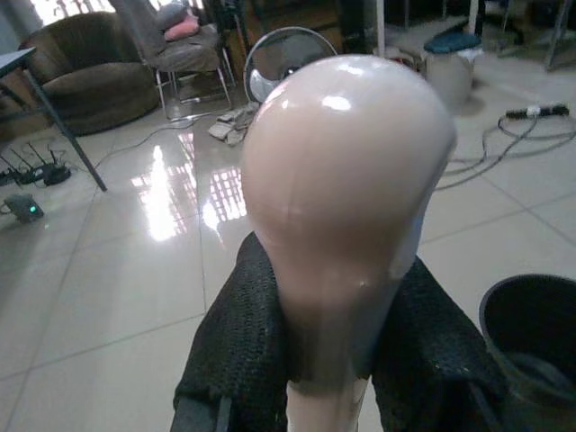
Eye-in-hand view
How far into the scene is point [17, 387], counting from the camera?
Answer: Approx. 96.9 centimeters.
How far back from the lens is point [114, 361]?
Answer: Approx. 97.3 centimeters.
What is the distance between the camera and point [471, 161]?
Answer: Approx. 133.6 centimeters.
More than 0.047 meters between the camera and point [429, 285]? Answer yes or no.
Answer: Yes.
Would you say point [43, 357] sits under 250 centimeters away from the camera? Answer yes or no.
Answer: Yes.
